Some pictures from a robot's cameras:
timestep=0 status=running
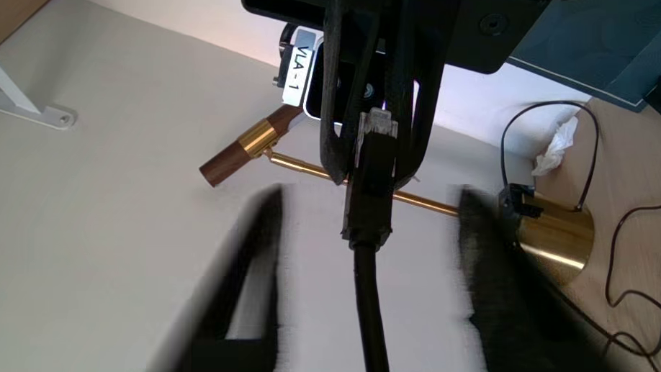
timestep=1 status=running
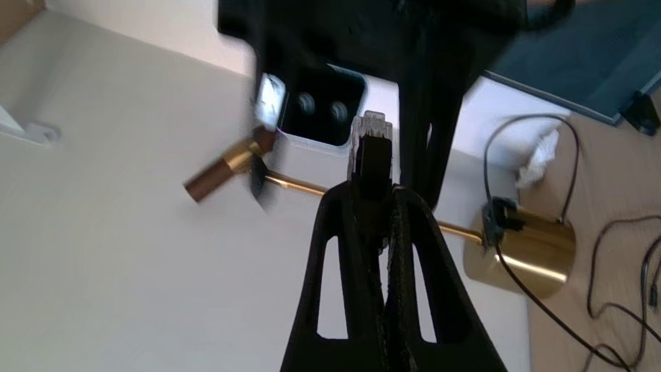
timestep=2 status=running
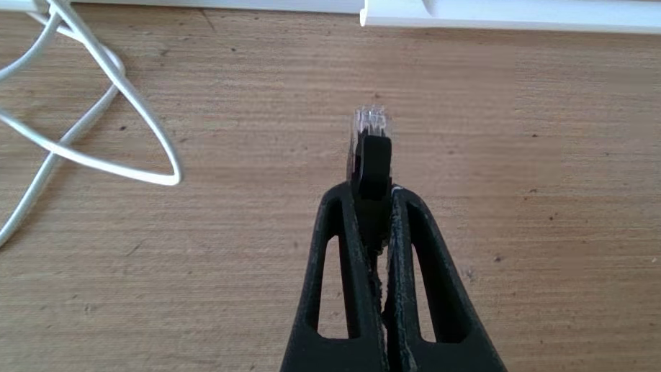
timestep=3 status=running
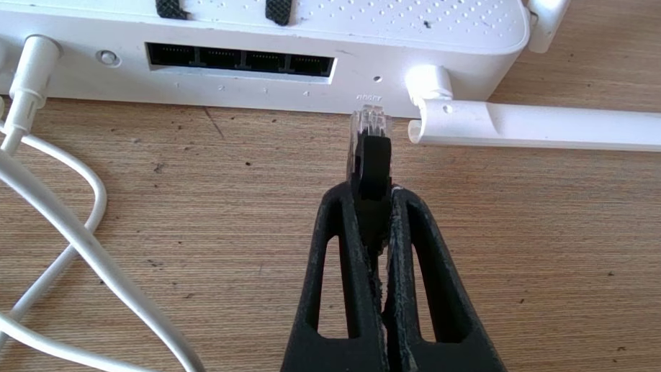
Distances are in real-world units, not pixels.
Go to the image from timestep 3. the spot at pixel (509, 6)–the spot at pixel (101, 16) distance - 5 inches.
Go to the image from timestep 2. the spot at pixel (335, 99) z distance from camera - 7 inches.
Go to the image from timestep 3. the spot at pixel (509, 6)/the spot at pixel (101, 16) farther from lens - The spot at pixel (509, 6).
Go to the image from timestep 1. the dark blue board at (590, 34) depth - 21 inches.
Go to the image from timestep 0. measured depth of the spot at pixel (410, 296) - 24 inches.
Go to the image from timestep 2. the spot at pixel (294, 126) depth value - 7 inches.
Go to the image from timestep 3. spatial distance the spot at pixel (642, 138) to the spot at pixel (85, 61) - 7 inches.
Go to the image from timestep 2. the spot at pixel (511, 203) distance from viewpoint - 7 inches.
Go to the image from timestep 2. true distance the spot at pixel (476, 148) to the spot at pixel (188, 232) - 4 inches.
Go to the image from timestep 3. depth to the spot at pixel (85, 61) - 6 inches.
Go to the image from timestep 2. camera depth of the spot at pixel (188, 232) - 6 inches.
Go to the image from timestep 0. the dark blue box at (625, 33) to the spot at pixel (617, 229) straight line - 9 inches.
